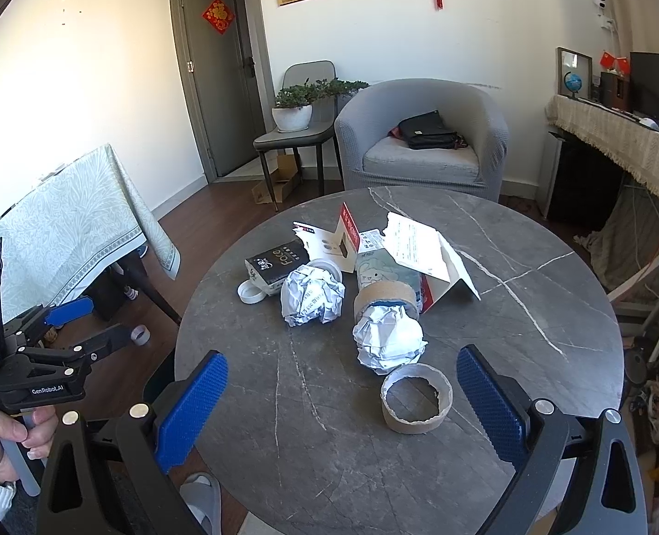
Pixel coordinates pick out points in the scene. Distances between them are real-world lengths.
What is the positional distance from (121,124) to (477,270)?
219.3 cm

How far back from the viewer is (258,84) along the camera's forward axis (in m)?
2.41

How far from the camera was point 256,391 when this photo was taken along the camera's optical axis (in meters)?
0.20

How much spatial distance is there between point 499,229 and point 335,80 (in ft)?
4.49

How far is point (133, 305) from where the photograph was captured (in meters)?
1.11

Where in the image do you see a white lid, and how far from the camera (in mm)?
(251,290), 290 mm

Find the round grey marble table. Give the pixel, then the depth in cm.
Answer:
(503, 325), 21.2 cm

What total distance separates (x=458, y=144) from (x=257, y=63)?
229.6 cm

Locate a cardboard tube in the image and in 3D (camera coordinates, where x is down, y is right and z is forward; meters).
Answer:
(383, 290), at (0.017, 0.040, 0.207)

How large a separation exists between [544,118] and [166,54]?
2658mm

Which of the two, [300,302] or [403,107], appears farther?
[403,107]

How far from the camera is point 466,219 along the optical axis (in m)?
0.35

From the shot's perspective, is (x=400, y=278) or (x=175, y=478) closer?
(x=400, y=278)

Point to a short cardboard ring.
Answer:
(417, 399)

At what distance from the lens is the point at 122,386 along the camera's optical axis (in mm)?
763

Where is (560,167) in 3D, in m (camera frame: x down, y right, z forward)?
(-0.502, 1.148, 0.997)

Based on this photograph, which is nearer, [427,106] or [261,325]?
[261,325]

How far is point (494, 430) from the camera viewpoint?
0.215 ft

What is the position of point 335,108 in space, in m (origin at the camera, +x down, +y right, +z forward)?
(-0.890, 0.023, 1.413)

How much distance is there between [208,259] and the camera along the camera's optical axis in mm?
1317

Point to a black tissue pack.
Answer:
(277,260)

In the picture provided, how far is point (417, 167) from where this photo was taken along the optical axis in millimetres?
1012
